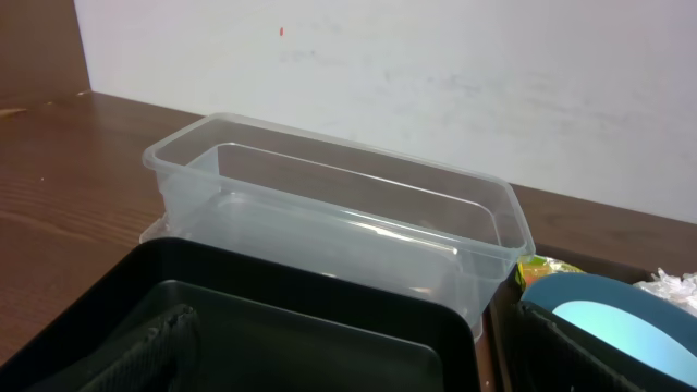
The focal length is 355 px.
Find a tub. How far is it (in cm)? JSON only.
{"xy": [338, 230], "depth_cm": 27.3}
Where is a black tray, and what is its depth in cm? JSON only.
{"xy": [306, 328], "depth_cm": 28.7}
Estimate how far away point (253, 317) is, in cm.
28.8
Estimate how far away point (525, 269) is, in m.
0.376
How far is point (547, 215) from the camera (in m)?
0.538
